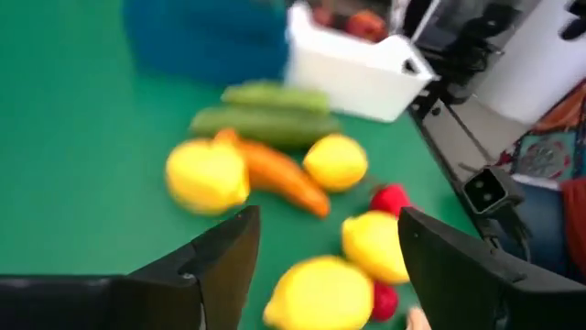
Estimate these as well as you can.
Is the lemons seen at <206, 174> left or right of the robot hand? Return JSON.
Answer: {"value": "left"}
What is the remaining forward travel for the fingers to reach the carrot seen at <278, 176>? (Unit: m) Return JSON.
Answer: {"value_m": 0.140}
Which side of the fingers is the carrot seen at <278, 176> on, and how far over? (Unit: m) Return JSON. Count right as positive.
Answer: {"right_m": -0.025}
In gripper-forward terms, how far away is the lemons seen at <206, 174> from the tips? (Unit: m) Return JSON.
Answer: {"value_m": 0.104}
